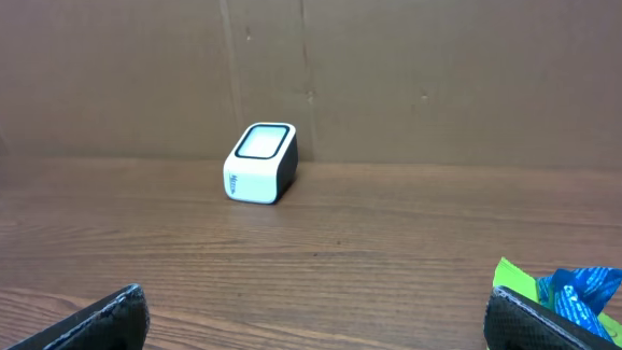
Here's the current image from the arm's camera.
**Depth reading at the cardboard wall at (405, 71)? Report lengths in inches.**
22.1

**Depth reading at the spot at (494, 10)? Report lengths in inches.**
19.4

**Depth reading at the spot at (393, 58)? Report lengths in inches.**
21.9

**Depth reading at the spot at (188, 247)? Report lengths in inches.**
17.4

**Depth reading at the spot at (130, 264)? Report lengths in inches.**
16.5

